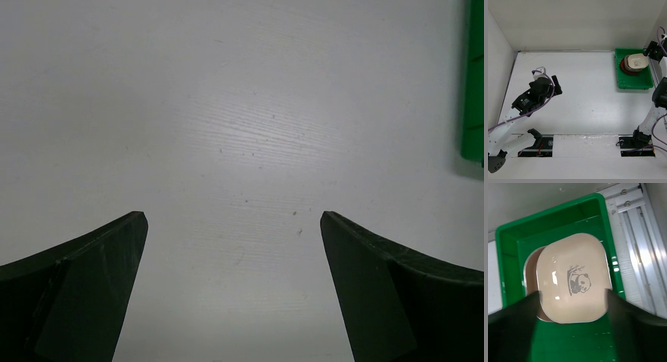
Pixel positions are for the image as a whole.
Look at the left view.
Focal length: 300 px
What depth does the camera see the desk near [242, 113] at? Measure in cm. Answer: 38.9 cm
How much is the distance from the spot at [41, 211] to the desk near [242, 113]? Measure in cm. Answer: 26.1 cm
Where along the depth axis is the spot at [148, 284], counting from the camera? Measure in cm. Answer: 34.5 cm
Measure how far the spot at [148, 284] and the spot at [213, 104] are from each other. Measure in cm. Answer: 23.4 cm
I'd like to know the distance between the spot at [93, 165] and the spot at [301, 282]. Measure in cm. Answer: 30.0 cm
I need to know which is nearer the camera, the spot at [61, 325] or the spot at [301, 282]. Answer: The spot at [61, 325]
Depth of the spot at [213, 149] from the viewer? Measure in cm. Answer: 37.6 cm
